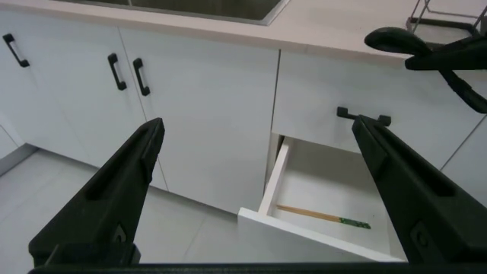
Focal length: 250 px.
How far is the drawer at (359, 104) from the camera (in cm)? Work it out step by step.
True span ≈ 36.7 cm
Edges: (277, 89), (474, 127)
Span in the image = √((474 − 277)² + (127 − 89)²) = 201 px
Depth = focal length × true span ÷ span in the image = 250 × 36.7 ÷ 201 = 45.6 cm
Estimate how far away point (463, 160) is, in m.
0.494
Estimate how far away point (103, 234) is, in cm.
7.0
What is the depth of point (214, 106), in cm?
61.3
